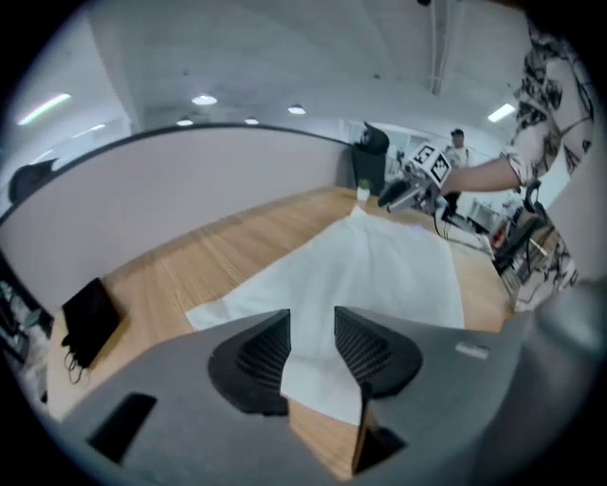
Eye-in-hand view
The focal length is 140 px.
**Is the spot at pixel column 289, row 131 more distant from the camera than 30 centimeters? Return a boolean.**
True

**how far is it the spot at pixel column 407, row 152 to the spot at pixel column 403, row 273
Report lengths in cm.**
About 622.9 centimeters

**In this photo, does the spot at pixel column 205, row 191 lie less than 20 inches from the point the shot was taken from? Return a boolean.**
True

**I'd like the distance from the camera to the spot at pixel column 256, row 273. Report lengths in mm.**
About 231 millimeters

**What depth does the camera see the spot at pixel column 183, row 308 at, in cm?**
About 15.9 centimeters

